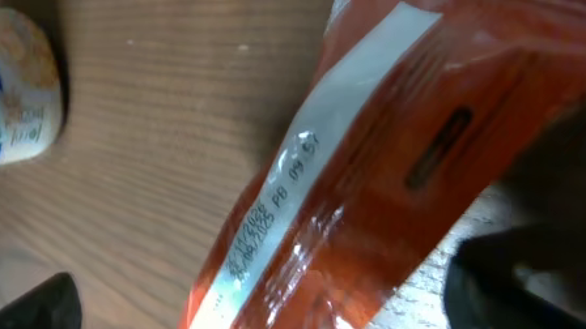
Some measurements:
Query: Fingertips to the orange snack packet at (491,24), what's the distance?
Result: 7.2 cm.
